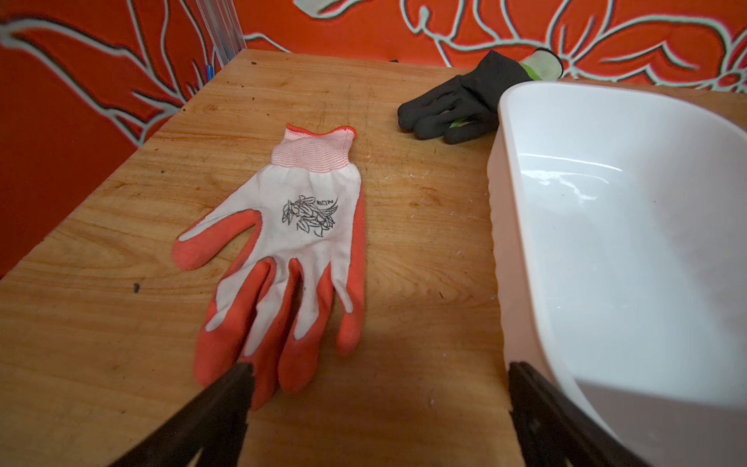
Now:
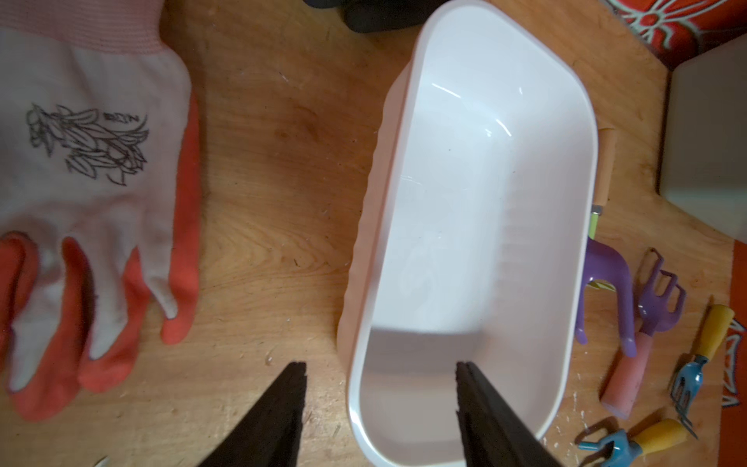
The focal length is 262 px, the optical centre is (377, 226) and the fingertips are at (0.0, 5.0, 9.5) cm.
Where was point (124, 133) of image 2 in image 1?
[325, 210]
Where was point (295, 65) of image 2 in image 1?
[417, 168]
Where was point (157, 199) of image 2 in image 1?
[342, 236]
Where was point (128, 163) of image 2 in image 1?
[325, 224]
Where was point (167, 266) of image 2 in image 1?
[346, 276]
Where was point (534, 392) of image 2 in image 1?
out of view
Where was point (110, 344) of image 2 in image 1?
[306, 330]
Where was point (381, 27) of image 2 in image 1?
[468, 138]
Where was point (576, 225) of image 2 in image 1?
out of view
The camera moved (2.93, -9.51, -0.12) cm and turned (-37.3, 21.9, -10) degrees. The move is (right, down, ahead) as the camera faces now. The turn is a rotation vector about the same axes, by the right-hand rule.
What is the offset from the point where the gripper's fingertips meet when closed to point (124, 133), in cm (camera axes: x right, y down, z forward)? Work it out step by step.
Match in image 1: (325, 210)
Lens distortion: small
Corrected for the turn = (325, 210) rotated by (37.3, -21.9, 10) degrees = (183, -61)
Disparity in y = -61 - 133 = -194 px
Pixels from centre = -61 - 226 = -287 px
Depth = (focal length * move down - pixels from centre * move ahead) / disparity = (262 * (-9.51) - (-287) * (-0.12)) / (-194) = (-2491.62 - 34.44) / (-194) = -2526.06 / (-194) = 13.0 cm
Right of the camera ≈ -12.6 cm
Down from the camera ≈ -4.3 cm
From the fingertips = (right, down, depth) - fingertips = (-12.6, -4.3, 13.0) - (0.0, 5.0, 9.5) = (-12.6, -9.3, 3.5) cm
If I closed now, would that point be between the fingertips? no
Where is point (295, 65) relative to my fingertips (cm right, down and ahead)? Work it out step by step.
Match in image 1: (417, 168)
Lens distortion: small
Corrected for the turn = (417, 168) rotated by (37.3, -21.9, 10) degrees = (342, -83)
Disparity in y = -83 - 65 = -148 px
Pixels from centre = -83 - 226 = -309 px
Depth = (focal length * move down - pixels from centre * move ahead) / disparity = (262 * (-9.51) - (-309) * (-0.12)) / (-148) = (-2491.62 - 37.08) / (-148) = -2528.7 / (-148) = 17.1 cm
Right of the camera ≈ -5.4 cm
Down from the camera ≈ -9.8 cm
From the fingertips = (right, down, depth) - fingertips = (-5.4, -9.8, 17.1) - (0.0, 5.0, 9.5) = (-5.4, -14.8, 7.6) cm
If I closed now, would that point be between the fingertips? no
